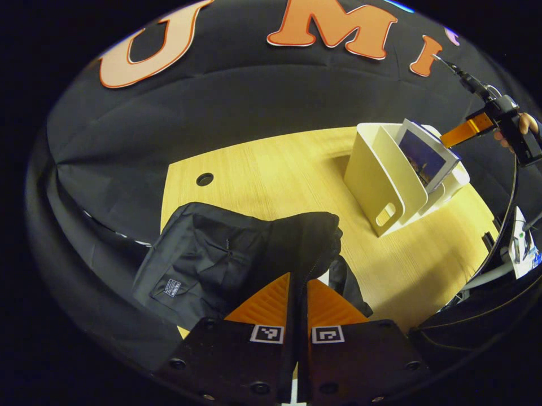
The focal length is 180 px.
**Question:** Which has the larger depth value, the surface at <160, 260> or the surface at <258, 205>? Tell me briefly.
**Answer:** The surface at <258, 205>.

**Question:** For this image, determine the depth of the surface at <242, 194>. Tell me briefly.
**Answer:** Looks like 0.483 m.

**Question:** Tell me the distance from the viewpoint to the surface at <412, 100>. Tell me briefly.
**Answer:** Roughly 0.454 m.

